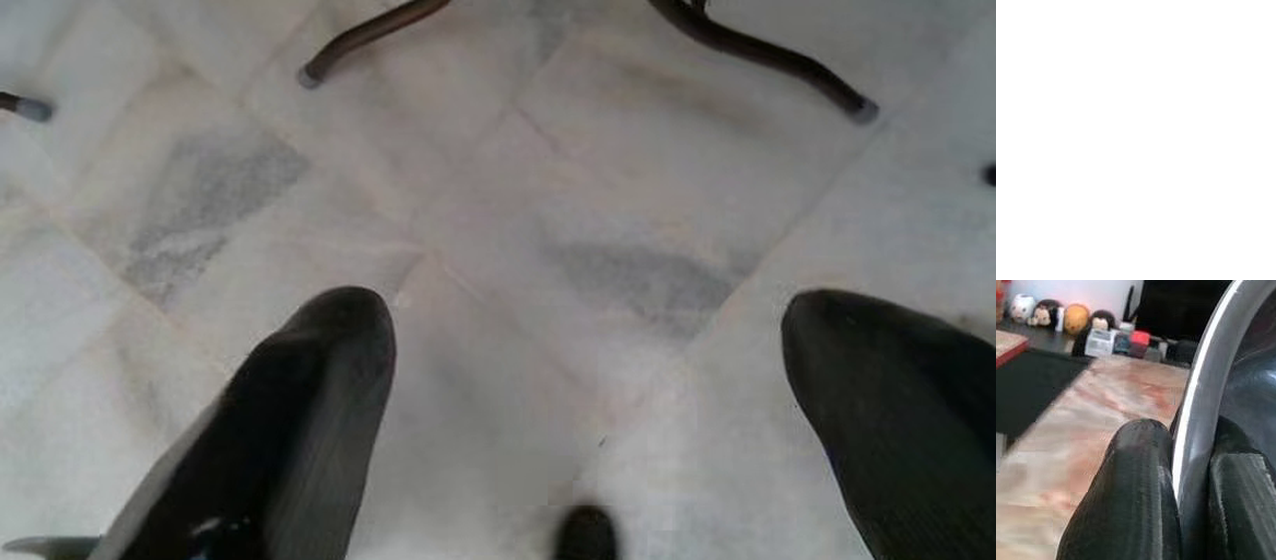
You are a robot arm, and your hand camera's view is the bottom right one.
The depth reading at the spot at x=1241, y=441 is 78 mm.
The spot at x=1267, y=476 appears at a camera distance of 70 mm.
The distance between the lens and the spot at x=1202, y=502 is 74 mm.
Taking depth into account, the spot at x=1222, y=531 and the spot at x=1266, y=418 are 98 mm apart.
